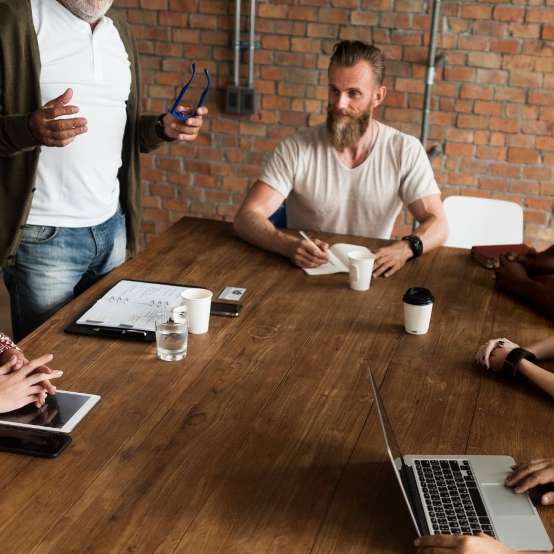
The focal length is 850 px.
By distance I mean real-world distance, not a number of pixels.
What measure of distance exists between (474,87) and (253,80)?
1.20m

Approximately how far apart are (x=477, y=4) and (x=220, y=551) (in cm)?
363

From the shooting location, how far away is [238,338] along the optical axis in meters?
2.21

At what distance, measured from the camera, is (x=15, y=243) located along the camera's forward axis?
2811 mm

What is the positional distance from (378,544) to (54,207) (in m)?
1.83

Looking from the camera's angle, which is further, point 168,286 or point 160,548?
point 168,286

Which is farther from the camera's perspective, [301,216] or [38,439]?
[301,216]

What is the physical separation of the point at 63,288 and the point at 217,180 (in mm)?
2158

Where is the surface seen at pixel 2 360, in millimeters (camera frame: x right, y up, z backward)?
(-631, -193, -1989)

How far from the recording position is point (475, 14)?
432cm

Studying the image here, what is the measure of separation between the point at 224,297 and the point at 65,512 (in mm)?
1097

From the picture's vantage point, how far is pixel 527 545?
54.9 inches

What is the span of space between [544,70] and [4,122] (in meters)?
2.82

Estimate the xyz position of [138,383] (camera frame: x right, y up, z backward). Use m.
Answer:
(-0.31, -0.24, -1.93)

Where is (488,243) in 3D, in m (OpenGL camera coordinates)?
(0.90, 0.14, -3.55)

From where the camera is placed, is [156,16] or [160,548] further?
[156,16]

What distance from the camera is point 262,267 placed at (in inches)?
108

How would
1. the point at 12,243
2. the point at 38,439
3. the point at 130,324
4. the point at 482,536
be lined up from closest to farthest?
the point at 482,536 → the point at 38,439 → the point at 130,324 → the point at 12,243

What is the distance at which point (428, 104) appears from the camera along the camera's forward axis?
4449 millimetres

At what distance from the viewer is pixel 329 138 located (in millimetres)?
3131

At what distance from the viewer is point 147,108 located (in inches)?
194

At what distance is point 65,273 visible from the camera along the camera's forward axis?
114 inches

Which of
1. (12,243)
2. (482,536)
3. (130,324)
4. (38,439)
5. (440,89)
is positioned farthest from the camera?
(440,89)
